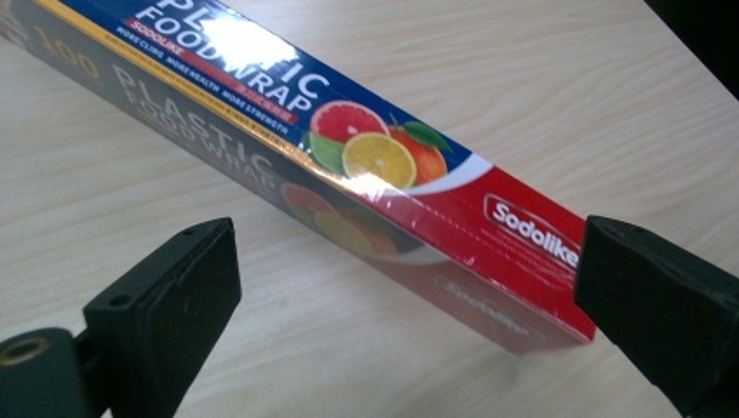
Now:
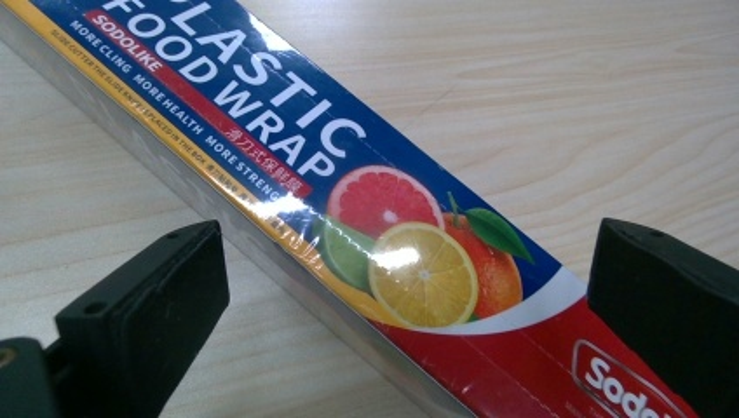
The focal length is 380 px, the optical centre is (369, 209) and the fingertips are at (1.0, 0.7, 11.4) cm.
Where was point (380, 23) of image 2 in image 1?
[330, 18]
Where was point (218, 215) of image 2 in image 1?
[234, 150]
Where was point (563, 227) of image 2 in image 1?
[491, 151]
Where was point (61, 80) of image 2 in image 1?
[101, 77]
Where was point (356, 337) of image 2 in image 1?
[340, 219]
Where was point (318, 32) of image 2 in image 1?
[282, 28]
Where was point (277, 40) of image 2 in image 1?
[258, 28]
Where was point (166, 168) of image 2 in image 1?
[192, 123]
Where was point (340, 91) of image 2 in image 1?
[307, 57]
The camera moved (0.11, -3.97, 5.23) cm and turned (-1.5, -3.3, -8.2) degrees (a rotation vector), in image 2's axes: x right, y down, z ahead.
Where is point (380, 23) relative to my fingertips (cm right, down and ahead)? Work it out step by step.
Match in image 1: (330, 18)
Lens distortion: small, but the shift is too small to rely on once the turn is undone
Depth by eye ≈ 20.8 cm
Right of the camera = (x - centre x) * depth / focal length = (380 - 369) * 20.8 / 380 = 0.6 cm
Down from the camera = (y - centre y) * depth / focal length = (23 - 209) * 20.8 / 380 = -10.2 cm
From the fingertips = (right, down, depth) - fingertips = (0.6, -10.2, 20.8) - (1.0, 0.7, 11.4) = (-0.4, -10.9, 9.4) cm
If I closed now, would that point be between the fingertips? no
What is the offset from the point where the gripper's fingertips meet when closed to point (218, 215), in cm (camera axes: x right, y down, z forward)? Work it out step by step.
Match in image 1: (234, 150)
Lens distortion: small
With the camera's turn undone = (234, 150) rotated by (1.5, 3.3, 8.2) degrees = (268, 124)
Shift in y = 124 - 215 = -91 px
Pixels from centre = 124 - 209 = -85 px
Depth = (focal length * move down - pixels from centre * move ahead) / shift = (380 * (-3.97) - (-85) * 5.23) / (-91) = (-1508.6 - (-444.55)) / (-91) = -1064.05 / (-91) = 11.7 cm
Right of the camera = (x - centre x) * depth / focal length = (218 - 369) * 11.7 / 380 = -4.6 cm
Down from the camera = (y - centre y) * depth / focal length = (215 - 209) * 11.7 / 380 = 0.2 cm
From the fingertips = (right, down, depth) - fingertips = (-4.6, 0.2, 11.7) - (1.0, 0.7, 11.4) = (-5.6, -0.5, 0.3) cm
If I closed now, would that point be between the fingertips? no
